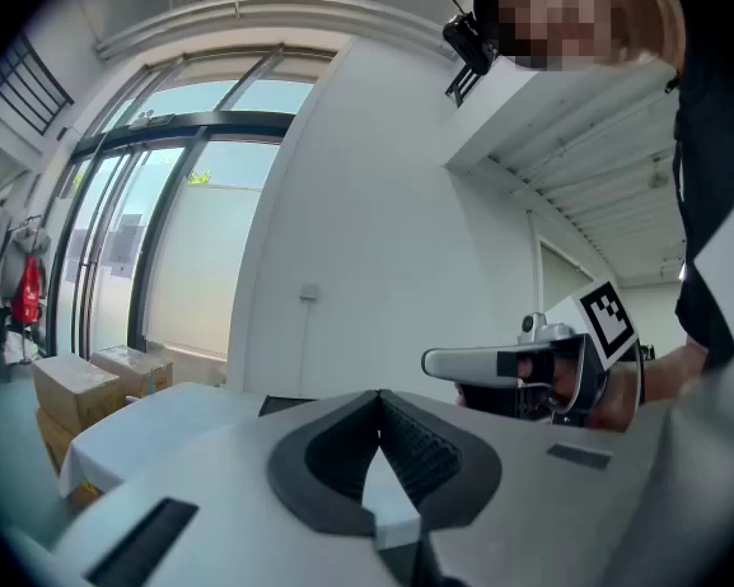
closer to camera: pixel (x=537, y=180) or pixel (x=377, y=229)? Use a full sentence.

Between pixel (x=537, y=180) and pixel (x=377, y=229), the one that comes first in depth is pixel (x=377, y=229).

If I'm looking through this camera, how far away is pixel (x=260, y=316)? Use a full sentence.

Pixel (x=260, y=316) lies at roughly 0.91 meters from the camera.

How far off is pixel (x=403, y=127) from whoever took this picture? Use a full sentence.

The distance between the lens and pixel (x=403, y=127) is 1.28 meters.

distance from camera to pixel (x=531, y=276)? Use a full sentence.

Pixel (x=531, y=276) has a depth from the camera of 1.46 meters.

Give me the range from the camera to pixel (x=447, y=390). Use a full sentence.

In this image, the depth of pixel (x=447, y=390) is roughly 1.12 meters.

Tell me the distance from the viewpoint to pixel (x=233, y=218). Use a full sentence.

From where the picture was taken, pixel (x=233, y=218) is about 1.23 meters away.

What distance separates pixel (x=403, y=127) from pixel (x=531, y=276)? Use a full sentence.

The segment joining pixel (x=403, y=127) and pixel (x=531, y=276) has a length of 1.73 meters.

